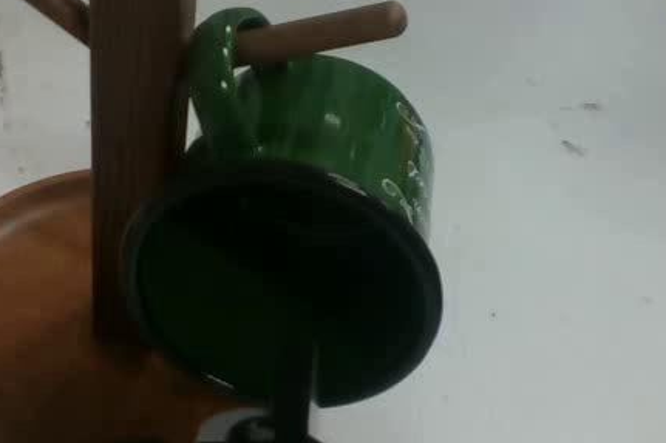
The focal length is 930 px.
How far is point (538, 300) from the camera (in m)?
0.408
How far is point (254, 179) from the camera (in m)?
0.242
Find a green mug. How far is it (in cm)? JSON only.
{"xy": [285, 236], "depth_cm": 31.2}
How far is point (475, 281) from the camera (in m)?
0.409
